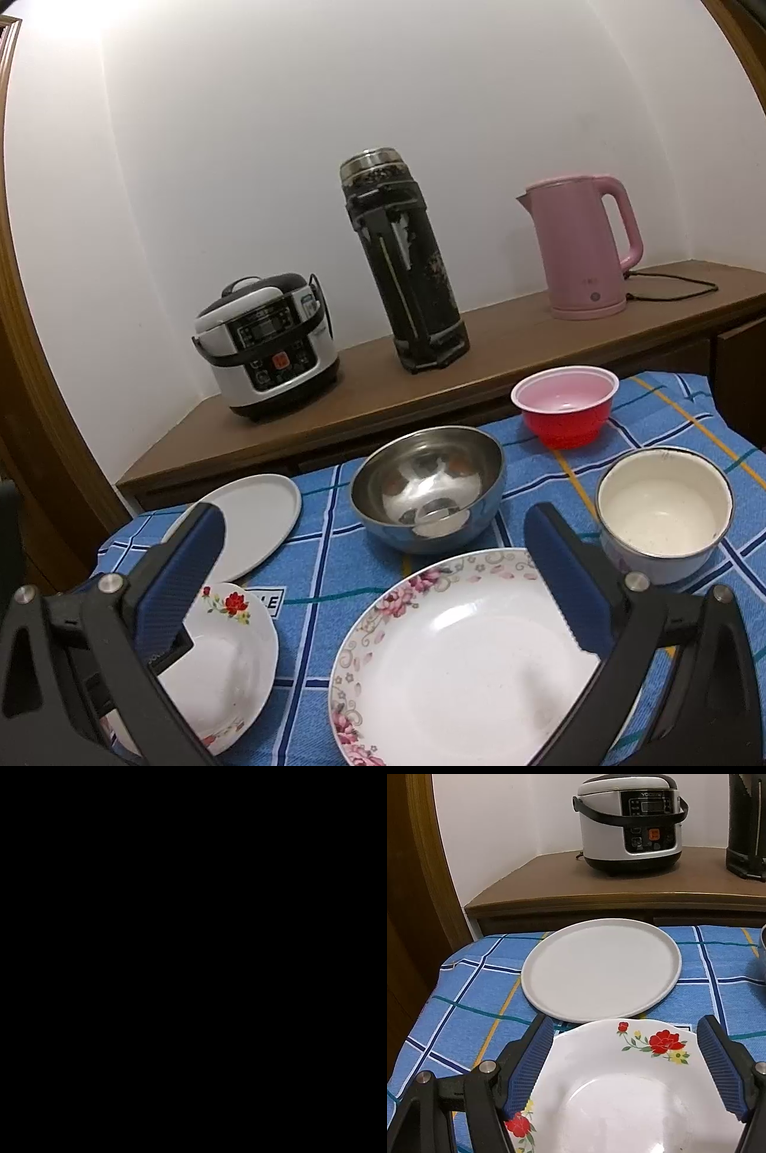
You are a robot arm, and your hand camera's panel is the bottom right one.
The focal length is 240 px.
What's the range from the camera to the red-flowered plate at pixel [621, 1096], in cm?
The red-flowered plate at pixel [621, 1096] sits about 16.7 cm away.
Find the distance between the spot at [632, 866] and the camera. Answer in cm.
Its depth is about 40.7 cm.
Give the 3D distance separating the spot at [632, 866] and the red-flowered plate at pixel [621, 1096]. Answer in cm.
Roughly 37.7 cm.
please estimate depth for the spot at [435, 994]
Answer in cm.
Approximately 32.0 cm.
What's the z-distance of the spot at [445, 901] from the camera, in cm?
About 40.7 cm from the camera.
